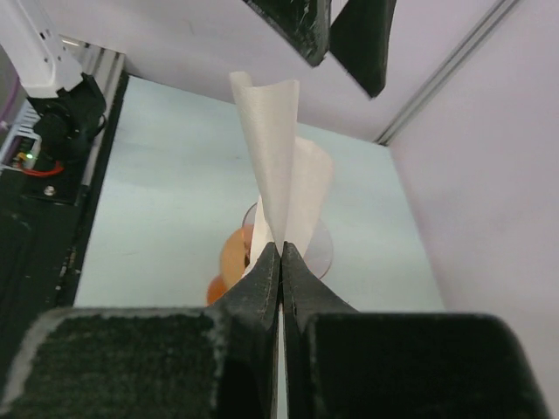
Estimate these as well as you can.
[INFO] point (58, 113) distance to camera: 0.465 m
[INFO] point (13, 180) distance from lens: 0.506 m
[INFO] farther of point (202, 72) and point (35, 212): point (202, 72)
